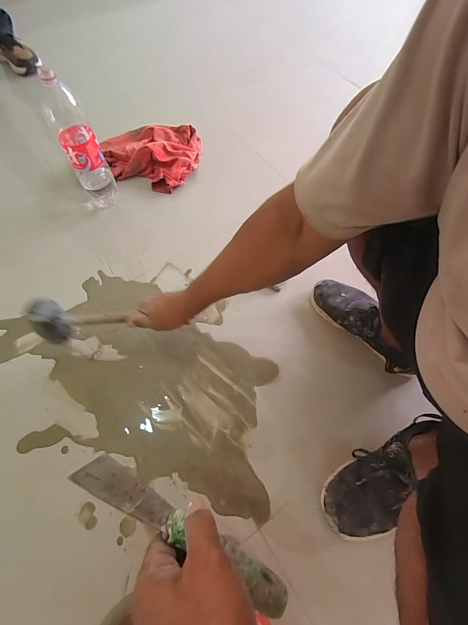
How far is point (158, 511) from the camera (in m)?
0.222
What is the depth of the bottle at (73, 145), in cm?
69.1
